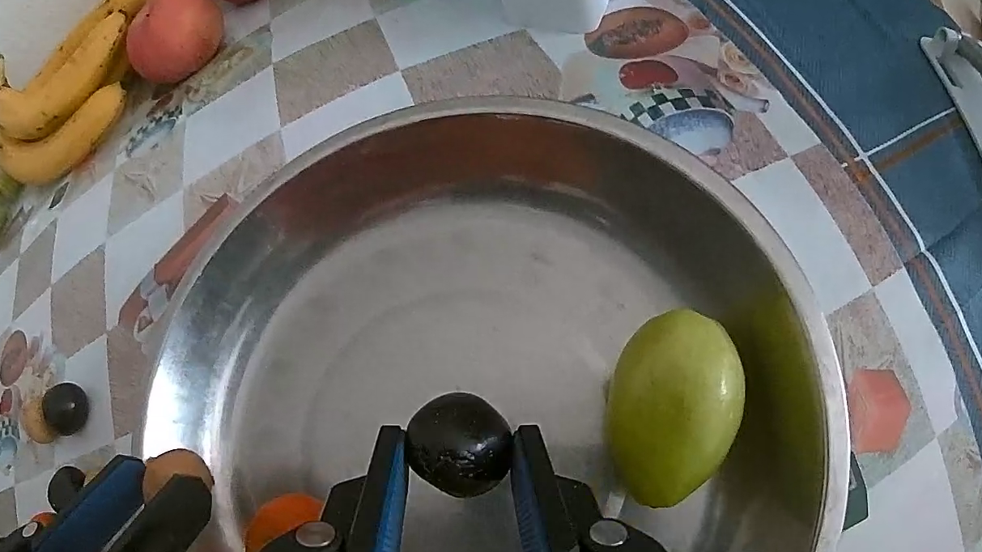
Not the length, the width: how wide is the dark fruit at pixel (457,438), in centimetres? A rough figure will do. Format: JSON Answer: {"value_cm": 3}
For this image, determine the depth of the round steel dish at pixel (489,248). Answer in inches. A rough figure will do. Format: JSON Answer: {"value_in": 7}
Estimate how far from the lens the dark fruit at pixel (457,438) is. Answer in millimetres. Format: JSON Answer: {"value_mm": 114}
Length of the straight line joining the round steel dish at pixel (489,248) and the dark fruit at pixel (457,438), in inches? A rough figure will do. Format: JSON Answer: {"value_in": 3}
